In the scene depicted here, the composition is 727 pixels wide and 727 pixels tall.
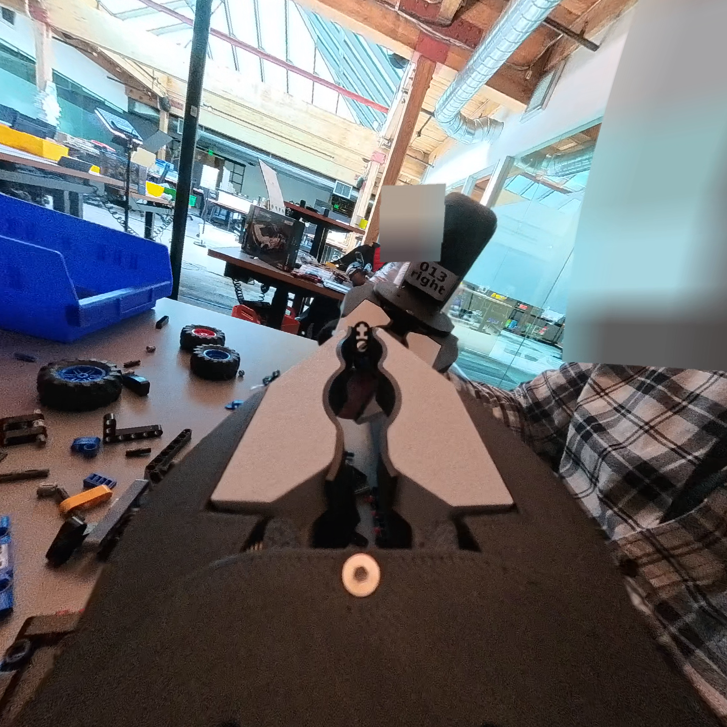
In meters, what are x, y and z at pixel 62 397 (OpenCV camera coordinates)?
(-0.246, 0.028, 0.249)

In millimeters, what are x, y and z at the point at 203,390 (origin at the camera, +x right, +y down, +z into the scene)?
(-181, 30, 346)

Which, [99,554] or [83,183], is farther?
[83,183]

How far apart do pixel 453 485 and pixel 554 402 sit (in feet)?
1.251

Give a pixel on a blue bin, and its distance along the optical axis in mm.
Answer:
[78, 267], 474 mm

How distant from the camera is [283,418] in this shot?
8.4 cm

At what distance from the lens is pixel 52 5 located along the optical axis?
4.429 metres

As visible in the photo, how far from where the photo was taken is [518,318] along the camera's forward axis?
13.547 ft

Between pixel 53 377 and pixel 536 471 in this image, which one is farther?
pixel 53 377

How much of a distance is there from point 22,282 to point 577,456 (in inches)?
22.78

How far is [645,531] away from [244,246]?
198.5 centimetres

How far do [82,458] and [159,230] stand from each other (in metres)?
4.338

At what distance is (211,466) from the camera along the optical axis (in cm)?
7.1

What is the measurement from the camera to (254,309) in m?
2.131

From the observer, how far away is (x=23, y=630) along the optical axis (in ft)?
0.422

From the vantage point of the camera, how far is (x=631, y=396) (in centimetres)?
28.4

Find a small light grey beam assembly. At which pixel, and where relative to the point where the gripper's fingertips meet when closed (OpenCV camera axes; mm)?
(360, 334), offset (-1, 2, -15)

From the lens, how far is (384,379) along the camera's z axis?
10.1cm

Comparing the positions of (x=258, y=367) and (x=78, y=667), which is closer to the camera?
(x=78, y=667)
